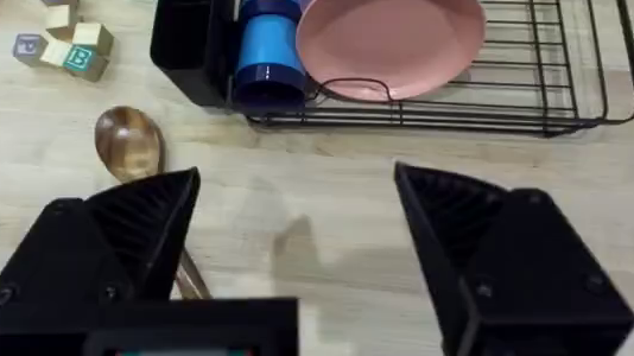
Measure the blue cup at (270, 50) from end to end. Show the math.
True span ≈ 9.7 cm
Opposite edges: (270, 14), (270, 107)
Span in pixels = 107 - 14 = 93 px
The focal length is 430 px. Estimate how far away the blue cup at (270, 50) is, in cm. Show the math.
Depth = focal length × true span / span in pixels = 430 × 9.7 / 93 = 44.8 cm
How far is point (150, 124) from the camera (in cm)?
50.0
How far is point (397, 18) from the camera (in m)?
0.42
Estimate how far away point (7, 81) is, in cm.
54.2
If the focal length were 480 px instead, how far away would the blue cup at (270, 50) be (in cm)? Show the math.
Depth = focal length × true span / span in pixels = 480 × 9.7 / 93 = 50.1 cm
